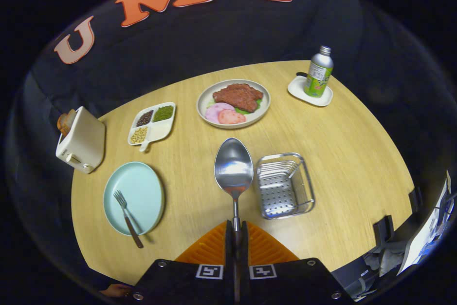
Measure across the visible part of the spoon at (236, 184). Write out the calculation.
Actual span ≈ 3.3 cm
Edges: (218, 184), (249, 184)
Apparent span = 249 - 218 = 31 px
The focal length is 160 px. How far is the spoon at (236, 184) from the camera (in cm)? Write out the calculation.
Distance = focal length · actual span / apparent span = 160 · 3.3 / 31 = 17.0 cm
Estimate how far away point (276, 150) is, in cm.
34.5
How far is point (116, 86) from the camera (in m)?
0.485
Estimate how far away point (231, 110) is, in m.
0.400
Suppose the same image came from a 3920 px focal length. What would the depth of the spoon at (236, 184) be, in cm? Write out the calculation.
Distance = focal length · actual span / apparent span = 3920 · 3.3 / 31 = 417.3 cm
